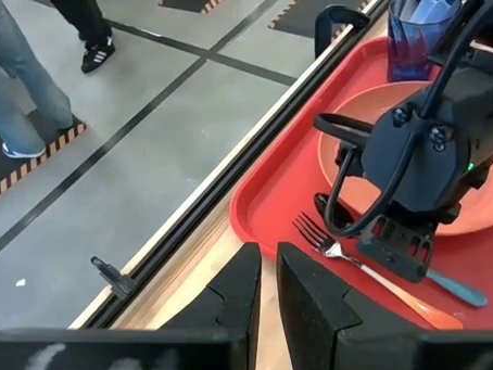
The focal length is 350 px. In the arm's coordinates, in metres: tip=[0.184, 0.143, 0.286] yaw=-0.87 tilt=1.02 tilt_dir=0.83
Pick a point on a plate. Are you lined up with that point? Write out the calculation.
Plate: pixel (491, 204)
Going straight down, the gripper lands: below the image
Error right in the image ≈ 0.222 m
Error up in the image ≈ 0.184 m
Image right, in the arm's axes = (cos(yaw), sin(yaw)) = (cos(-0.87), sin(-0.87)) = (0.645, -0.764)
Image up, in the arm's axes = (-sin(yaw), cos(yaw)) = (0.764, 0.645)
Move = error right * image right + error up * image up = 0.222 * (0.645, -0.764) + 0.184 * (0.764, 0.645) = (0.284, -0.051) m
Goal = tip + move = (0.184, 0.143) + (0.284, -0.051) = (0.468, 0.092) m
Distance to move = sqrt(0.284^2 + (-0.051)^2) = 0.289 m
Lined up (within 0.02 m)? 0.289 >= 0.02, so no
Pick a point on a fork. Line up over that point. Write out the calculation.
Fork: pixel (321, 242)
Going straight down, the gripper lands: below the image
Error right in the image ≈ 0.029 m
Error up in the image ≈ 0.166 m
Image right, in the arm's axes = (cos(yaw), sin(yaw)) = (cos(-0.87), sin(-0.87)) = (0.645, -0.764)
Image up, in the arm's axes = (-sin(yaw), cos(yaw)) = (0.764, 0.645)
Move = error right * image right + error up * image up = 0.029 * (0.645, -0.764) + 0.166 * (0.764, 0.645) = (0.146, 0.085) m
Goal = tip + move = (0.184, 0.143) + (0.146, 0.085) = (0.330, 0.228) m
Distance to move = sqrt(0.146^2 + 0.085^2) = 0.169 m
Lined up to begin with (within 0.02 m)? 0.169 >= 0.02, so no
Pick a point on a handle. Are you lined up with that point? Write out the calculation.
Handle: pixel (465, 292)
Going straight down, the gripper lands: below the image
Error right in the image ≈ 0.165 m
Error up in the image ≈ 0.092 m
Image right, in the arm's axes = (cos(yaw), sin(yaw)) = (cos(-0.87), sin(-0.87)) = (0.645, -0.764)
Image up, in the arm's axes = (-sin(yaw), cos(yaw)) = (0.764, 0.645)
Move = error right * image right + error up * image up = 0.165 * (0.645, -0.764) + 0.092 * (0.764, 0.645) = (0.177, -0.067) m
Goal = tip + move = (0.184, 0.143) + (0.177, -0.067) = (0.361, 0.076) m
Distance to move = sqrt(0.177^2 + (-0.067)^2) = 0.189 m
Lined up (within 0.02 m)? 0.189 >= 0.02, so no
